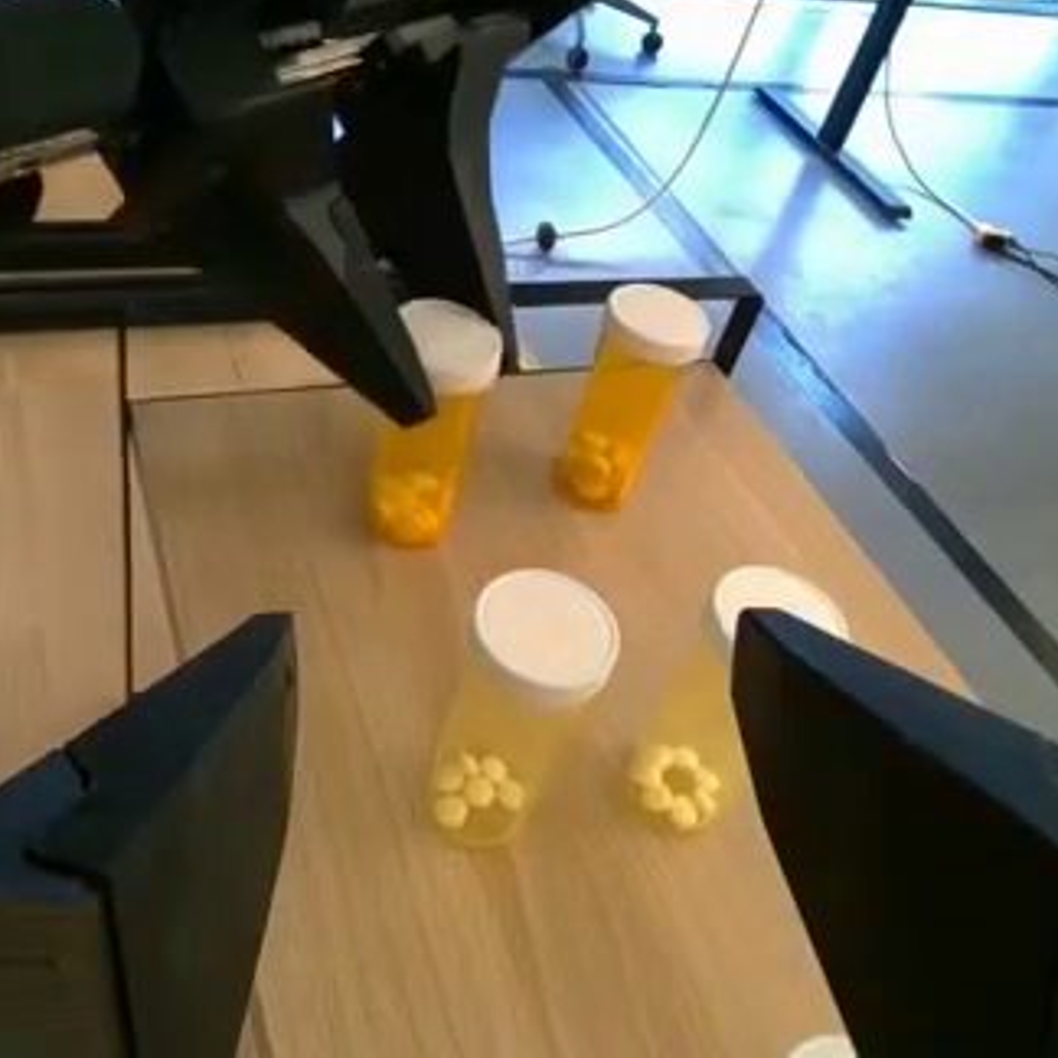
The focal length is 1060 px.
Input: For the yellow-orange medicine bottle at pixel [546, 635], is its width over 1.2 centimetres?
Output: yes
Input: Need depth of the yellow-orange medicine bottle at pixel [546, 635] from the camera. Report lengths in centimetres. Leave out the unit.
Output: 18.3
